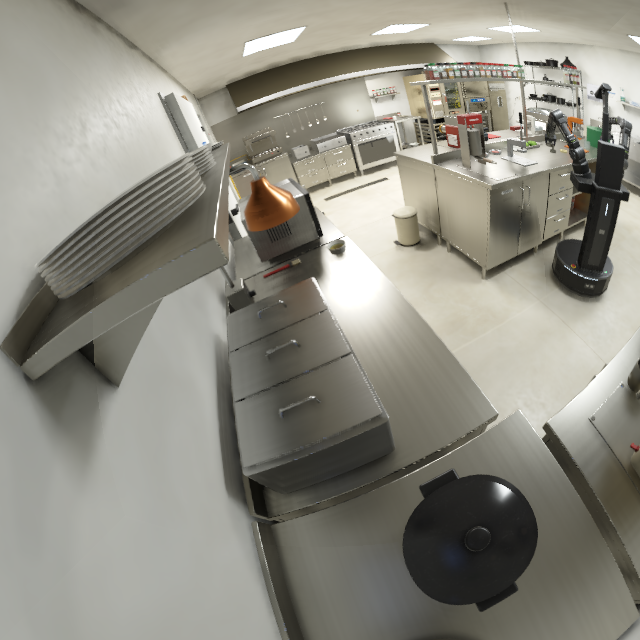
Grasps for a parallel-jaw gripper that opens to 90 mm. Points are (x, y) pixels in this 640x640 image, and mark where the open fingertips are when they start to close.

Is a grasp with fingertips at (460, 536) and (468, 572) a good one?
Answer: No

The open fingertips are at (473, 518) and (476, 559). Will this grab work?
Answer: Yes

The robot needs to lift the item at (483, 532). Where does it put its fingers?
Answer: [[474, 521], [475, 556]]

